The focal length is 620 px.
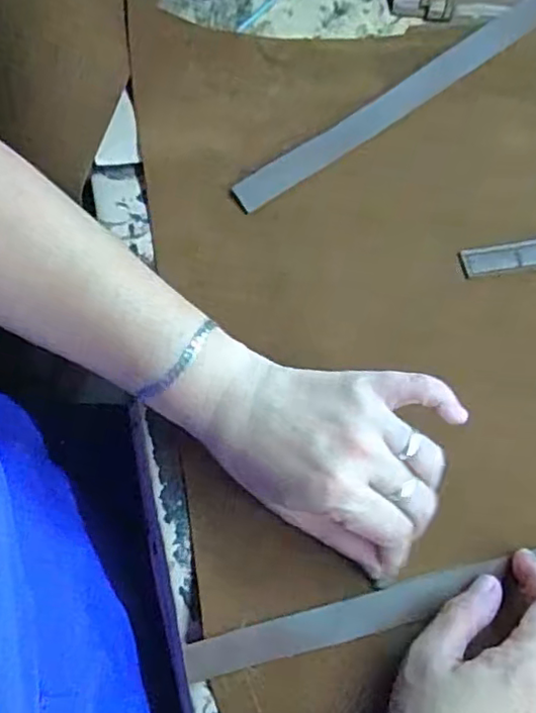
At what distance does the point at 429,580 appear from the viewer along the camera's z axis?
0.314m

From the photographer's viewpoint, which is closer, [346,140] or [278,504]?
[278,504]

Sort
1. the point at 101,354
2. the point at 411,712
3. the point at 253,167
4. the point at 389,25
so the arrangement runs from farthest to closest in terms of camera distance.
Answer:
the point at 389,25 → the point at 253,167 → the point at 101,354 → the point at 411,712

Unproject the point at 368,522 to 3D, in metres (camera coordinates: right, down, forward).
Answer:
(0.045, 0.076, 0.276)

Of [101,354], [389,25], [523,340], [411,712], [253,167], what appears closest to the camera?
[411,712]

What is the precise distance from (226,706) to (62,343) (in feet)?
0.653

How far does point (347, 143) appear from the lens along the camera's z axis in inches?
17.69

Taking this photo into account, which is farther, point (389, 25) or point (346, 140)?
point (389, 25)

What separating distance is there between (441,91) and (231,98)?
0.488ft

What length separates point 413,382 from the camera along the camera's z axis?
11.82 inches

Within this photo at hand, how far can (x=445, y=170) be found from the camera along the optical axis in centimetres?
44.2

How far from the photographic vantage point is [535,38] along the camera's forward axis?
0.495 metres

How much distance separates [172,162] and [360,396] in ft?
0.720

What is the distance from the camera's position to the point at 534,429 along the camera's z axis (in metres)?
0.365

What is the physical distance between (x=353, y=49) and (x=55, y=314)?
32.0 cm

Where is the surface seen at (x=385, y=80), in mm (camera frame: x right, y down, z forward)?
(80, -188, 473)

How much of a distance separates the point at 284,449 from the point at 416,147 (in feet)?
0.865

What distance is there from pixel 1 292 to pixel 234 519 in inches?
6.47

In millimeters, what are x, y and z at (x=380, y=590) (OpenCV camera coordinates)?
(58, 121, 308)

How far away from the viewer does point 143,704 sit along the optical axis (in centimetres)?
29.9

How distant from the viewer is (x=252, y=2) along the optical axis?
508 millimetres

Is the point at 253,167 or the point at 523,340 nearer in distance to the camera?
the point at 523,340

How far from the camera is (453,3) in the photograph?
0.507m
